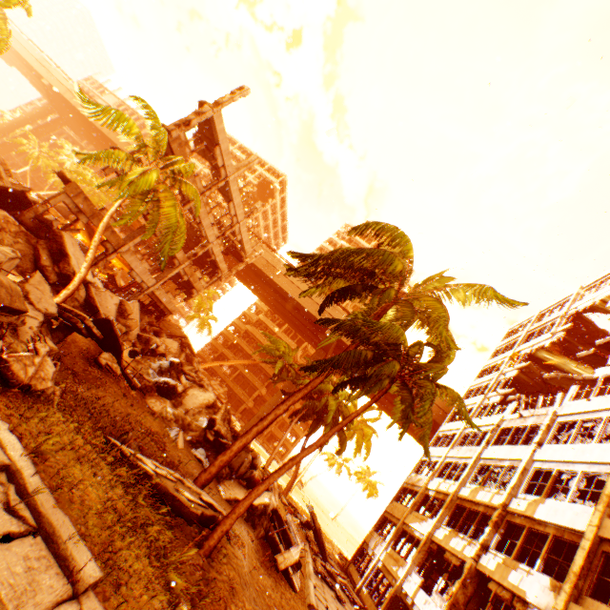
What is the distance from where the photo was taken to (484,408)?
1102 inches

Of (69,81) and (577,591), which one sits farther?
(69,81)

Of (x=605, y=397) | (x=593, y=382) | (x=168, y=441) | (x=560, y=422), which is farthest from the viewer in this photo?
(x=593, y=382)

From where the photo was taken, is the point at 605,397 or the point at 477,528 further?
the point at 477,528

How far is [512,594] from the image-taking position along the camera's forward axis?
11.6m

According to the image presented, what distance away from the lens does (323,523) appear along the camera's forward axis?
130 feet

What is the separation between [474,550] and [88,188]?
61034mm

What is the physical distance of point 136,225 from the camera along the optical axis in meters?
30.7

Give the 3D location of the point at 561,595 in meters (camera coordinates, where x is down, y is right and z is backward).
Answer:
(9.40, 8.32, -9.88)

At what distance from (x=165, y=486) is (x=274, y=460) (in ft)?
144

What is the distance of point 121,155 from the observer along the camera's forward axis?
39.2 feet

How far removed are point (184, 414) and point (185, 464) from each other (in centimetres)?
412

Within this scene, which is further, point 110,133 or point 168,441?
point 110,133

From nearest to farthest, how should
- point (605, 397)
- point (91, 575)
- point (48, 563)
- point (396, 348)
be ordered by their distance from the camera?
point (48, 563) → point (91, 575) → point (396, 348) → point (605, 397)

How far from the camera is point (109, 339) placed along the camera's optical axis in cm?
1352

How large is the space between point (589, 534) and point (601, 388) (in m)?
14.6

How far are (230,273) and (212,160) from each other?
11.9 meters

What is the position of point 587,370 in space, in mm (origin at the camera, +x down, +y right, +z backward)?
(5281, 22860, -24672)

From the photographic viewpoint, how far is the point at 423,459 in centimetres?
2877

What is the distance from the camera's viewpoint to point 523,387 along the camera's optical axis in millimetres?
26953

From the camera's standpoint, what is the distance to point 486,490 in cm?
1742

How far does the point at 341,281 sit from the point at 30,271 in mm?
13693

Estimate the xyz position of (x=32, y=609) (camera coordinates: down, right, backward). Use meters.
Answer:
(2.84, -2.54, -2.85)
